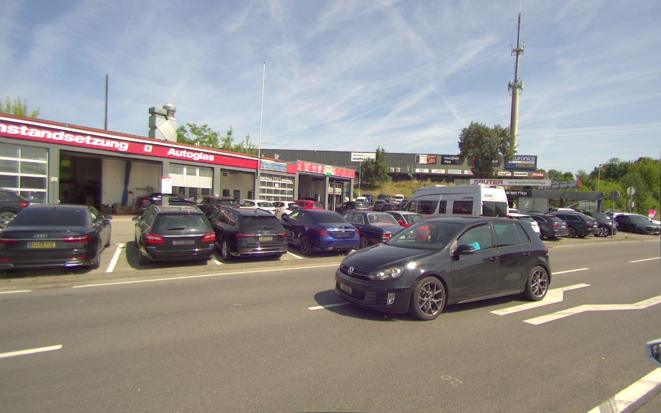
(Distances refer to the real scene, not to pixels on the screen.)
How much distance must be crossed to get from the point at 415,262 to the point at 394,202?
149 feet

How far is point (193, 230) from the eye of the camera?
346 inches

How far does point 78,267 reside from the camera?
8.05 meters

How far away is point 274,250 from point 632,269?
9740 mm

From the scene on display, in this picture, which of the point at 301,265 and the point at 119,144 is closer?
the point at 301,265

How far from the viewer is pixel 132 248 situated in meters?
10.5

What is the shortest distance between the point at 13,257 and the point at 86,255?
122 centimetres

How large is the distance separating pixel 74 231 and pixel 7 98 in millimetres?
34111

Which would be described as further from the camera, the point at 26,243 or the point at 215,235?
the point at 215,235

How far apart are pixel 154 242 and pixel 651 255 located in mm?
16356

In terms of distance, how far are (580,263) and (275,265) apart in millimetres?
9034

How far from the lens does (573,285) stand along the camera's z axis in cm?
705

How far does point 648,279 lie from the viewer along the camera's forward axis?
7834 millimetres

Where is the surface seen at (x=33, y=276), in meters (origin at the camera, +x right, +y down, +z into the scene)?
(-5.99, 1.30, 6.79)

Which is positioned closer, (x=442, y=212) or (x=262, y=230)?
(x=262, y=230)

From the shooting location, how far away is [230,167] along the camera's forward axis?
26013 mm

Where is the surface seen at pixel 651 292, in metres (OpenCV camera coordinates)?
(6.04, 1.51, 6.43)

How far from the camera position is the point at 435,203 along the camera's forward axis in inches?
642

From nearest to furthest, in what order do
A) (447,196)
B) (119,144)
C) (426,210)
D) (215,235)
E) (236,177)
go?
(215,235) → (447,196) → (426,210) → (119,144) → (236,177)

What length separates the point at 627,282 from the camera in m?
7.49

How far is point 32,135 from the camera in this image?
16.5 meters

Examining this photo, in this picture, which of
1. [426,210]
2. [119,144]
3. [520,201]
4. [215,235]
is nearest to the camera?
[215,235]

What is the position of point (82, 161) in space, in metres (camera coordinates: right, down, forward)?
(-22.38, -4.08, 30.30)
